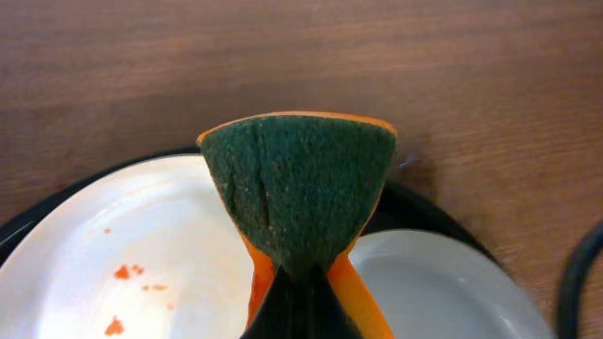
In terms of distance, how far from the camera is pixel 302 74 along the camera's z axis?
0.876 ft

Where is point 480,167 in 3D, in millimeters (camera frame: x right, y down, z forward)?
(143, -2, 245)

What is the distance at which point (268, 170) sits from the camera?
0.088 meters

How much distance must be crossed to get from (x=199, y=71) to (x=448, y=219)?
0.221 metres

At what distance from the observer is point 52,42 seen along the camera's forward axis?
10.01 inches

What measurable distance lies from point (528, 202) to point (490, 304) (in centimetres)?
10.4

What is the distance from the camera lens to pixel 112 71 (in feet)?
0.814

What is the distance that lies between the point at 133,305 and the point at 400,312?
149mm

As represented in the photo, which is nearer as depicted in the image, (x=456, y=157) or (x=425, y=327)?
(x=425, y=327)

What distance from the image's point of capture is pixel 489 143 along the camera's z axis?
256 millimetres

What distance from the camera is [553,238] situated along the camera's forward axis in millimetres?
224

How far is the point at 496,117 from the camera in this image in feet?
0.884

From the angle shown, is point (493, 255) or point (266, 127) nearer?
point (266, 127)

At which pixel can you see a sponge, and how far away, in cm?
[298,190], 8.7 cm

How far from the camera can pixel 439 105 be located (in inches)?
10.56

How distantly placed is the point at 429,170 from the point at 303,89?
120mm

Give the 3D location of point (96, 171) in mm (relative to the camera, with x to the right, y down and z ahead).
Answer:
(-139, 2, 211)
